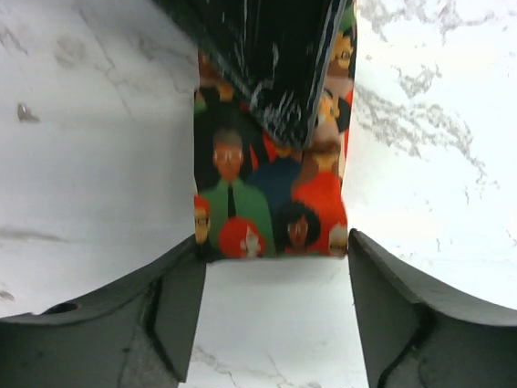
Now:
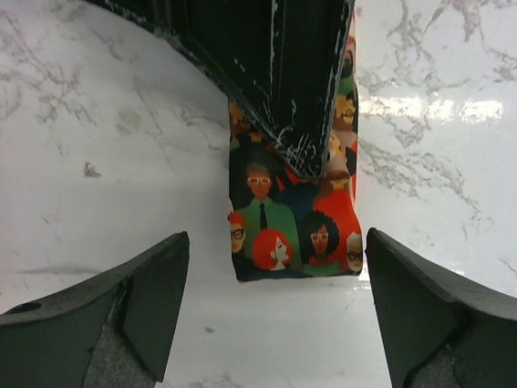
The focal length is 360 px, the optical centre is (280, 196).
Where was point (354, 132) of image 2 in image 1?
[350, 79]
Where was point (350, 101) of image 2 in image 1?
[347, 40]
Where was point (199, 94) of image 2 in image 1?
[161, 19]
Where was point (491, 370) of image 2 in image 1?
on the gripper
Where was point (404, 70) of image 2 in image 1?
[416, 0]
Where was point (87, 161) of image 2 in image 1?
[19, 101]
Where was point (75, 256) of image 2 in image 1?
[15, 218]
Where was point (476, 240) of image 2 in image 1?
[478, 206]
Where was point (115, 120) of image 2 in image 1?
[53, 50]
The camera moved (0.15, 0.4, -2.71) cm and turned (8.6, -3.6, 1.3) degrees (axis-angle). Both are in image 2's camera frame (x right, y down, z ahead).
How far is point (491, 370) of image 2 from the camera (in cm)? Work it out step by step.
Same point in image 1: it moves with the camera, so can't triangulate
Depth by eye ≈ 6.2 cm
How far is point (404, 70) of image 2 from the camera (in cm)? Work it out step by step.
Same point in image 1: (416, 0)
Lens distortion: small
Corrected for the turn = (416, 0) rotated by (-8.6, 3.6, -1.3) degrees = (429, 58)
Shift in x = 429 - 404 = 25 px
Pixels from centre = 429 - 280 = 149 px
Depth = (focal length * move right - pixels from centre * move ahead) / shift = (360 * 0.15 - 149 * (-2.71)) / 25 = (54 - (-403.79)) / 25 = 457.79 / 25 = 18.3 cm
